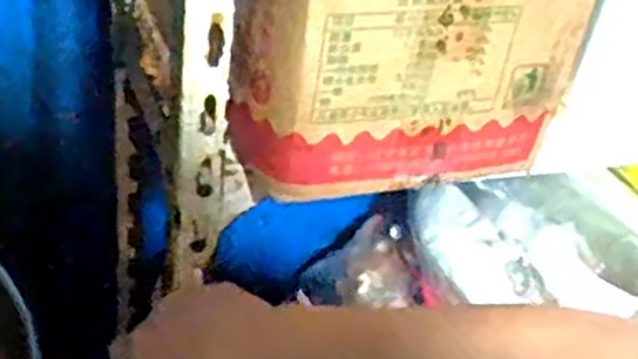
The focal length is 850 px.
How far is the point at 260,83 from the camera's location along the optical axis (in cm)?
55.1

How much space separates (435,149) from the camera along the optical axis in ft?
1.937

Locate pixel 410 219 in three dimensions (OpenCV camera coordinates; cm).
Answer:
(10.8, 4.9, 104.1)

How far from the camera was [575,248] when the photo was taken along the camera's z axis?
98.5 cm

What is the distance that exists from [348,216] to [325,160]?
0.564m

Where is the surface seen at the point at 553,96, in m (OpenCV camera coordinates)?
(0.160, -0.056, 0.612)

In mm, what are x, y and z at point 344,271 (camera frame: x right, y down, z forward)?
(31, 117, 1080)

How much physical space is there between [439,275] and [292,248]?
238 millimetres

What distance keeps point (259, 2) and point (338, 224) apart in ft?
2.031

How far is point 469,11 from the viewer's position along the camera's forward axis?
0.539 meters

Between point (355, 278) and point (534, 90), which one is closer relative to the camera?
point (534, 90)

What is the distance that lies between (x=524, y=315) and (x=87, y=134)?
60.2 centimetres

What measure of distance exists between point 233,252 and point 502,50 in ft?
2.122

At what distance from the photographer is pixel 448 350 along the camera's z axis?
45.6 cm

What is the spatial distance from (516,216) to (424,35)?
1.763 ft

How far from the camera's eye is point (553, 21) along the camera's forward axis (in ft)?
1.886

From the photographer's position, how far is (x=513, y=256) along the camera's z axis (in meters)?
0.951

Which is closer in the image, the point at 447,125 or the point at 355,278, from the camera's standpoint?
the point at 447,125

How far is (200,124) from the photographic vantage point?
565 mm

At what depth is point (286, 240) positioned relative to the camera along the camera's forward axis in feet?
3.708
